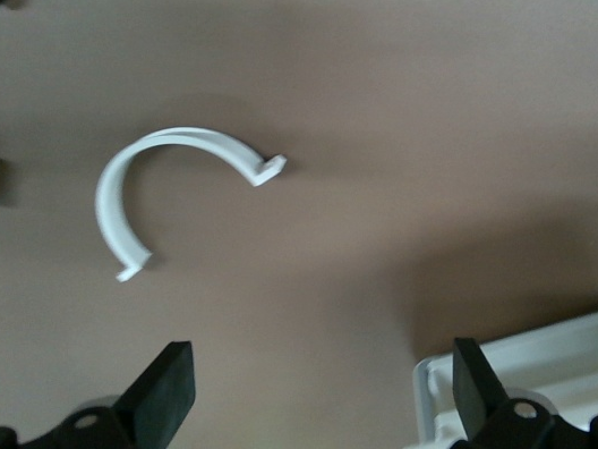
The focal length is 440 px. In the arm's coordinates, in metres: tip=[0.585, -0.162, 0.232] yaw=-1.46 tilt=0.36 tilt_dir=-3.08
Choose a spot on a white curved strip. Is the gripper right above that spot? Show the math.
White curved strip: at (125, 161)
Spot straight below the gripper: (345, 135)
Error right in the image ≈ -0.189 m
Error up in the image ≈ -0.016 m
Image right, in the arm's axes = (cos(yaw), sin(yaw)) = (cos(-1.46), sin(-1.46)) = (0.111, -0.994)
Image up, in the arm's axes = (-sin(yaw), cos(yaw)) = (0.994, 0.111)
Move = error right × image right + error up × image up = -0.189 × (0.111, -0.994) + (-0.016) × (0.994, 0.111) = (-0.037, 0.186) m
Target = tip + move = (0.585, -0.162) + (-0.037, 0.186) = (0.548, 0.024) m
Length of the move = √((-0.037)² + 0.186²) = 0.190 m
Lined up (within 0.02 m)? 0.190 ≥ 0.02, so no
